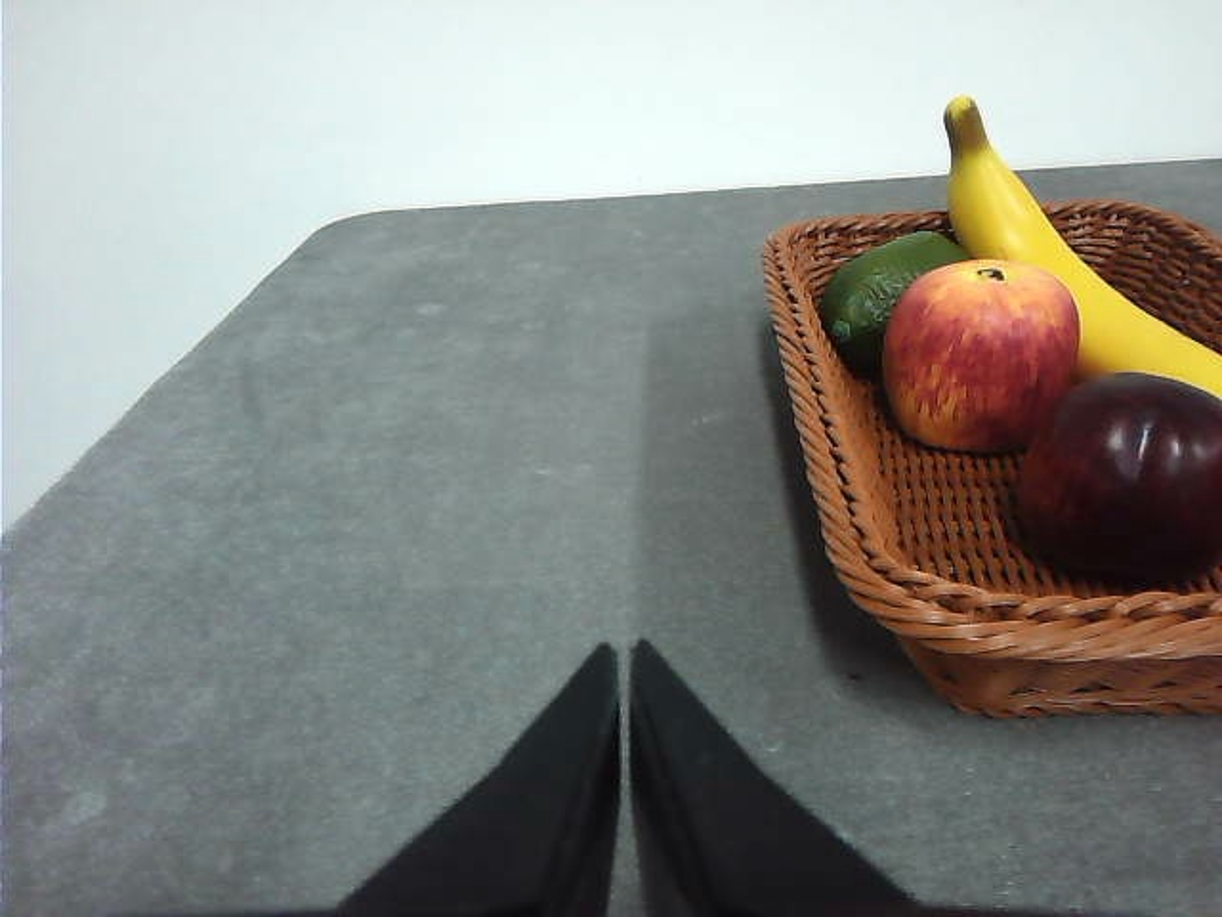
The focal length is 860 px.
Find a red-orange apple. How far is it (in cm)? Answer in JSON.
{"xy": [982, 333], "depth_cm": 30.7}
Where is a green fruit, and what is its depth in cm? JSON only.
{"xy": [863, 291], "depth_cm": 37.2}
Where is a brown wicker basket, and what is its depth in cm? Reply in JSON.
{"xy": [1016, 639], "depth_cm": 19.9}
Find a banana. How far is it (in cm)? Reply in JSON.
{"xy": [999, 220], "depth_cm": 37.7}
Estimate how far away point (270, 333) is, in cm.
51.9
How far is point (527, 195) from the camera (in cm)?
70.9
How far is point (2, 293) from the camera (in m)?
0.756
